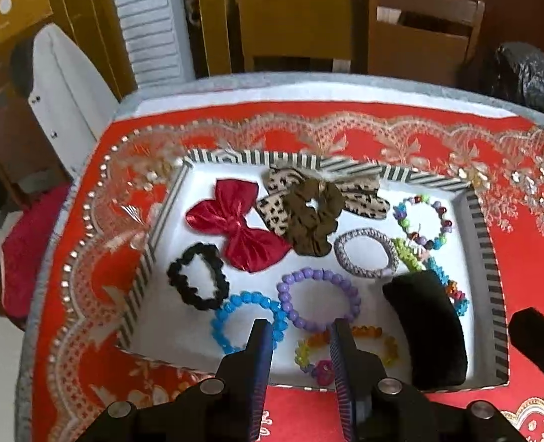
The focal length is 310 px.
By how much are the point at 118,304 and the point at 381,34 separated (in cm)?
86.2

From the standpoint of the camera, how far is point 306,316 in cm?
25.7

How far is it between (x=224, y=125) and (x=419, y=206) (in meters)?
0.282

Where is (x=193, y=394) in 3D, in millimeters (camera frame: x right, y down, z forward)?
(-22, 46, 73)

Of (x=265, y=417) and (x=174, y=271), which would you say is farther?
(x=174, y=271)

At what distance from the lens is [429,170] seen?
0.361 m

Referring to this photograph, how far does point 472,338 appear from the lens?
23.0 centimetres

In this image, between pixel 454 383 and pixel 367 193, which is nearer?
pixel 454 383

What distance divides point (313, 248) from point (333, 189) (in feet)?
0.217

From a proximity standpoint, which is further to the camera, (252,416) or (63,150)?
(63,150)

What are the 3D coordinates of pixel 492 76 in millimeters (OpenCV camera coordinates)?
(611, -437, 645)

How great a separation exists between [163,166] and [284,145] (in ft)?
0.517

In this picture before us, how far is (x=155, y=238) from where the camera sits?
279 mm

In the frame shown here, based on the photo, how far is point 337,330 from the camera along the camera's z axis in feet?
0.357

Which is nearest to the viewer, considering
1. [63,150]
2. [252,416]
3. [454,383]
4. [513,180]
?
[252,416]

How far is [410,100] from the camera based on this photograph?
0.463 meters

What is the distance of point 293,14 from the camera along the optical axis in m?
0.749

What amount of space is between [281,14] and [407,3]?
358mm

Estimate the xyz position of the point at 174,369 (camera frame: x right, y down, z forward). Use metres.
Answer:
(-0.087, 0.126, 0.235)

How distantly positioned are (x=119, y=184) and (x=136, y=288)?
0.181m

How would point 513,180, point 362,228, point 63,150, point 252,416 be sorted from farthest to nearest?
point 63,150 → point 513,180 → point 362,228 → point 252,416

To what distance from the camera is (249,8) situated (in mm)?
742

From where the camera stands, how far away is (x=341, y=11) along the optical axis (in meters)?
0.724
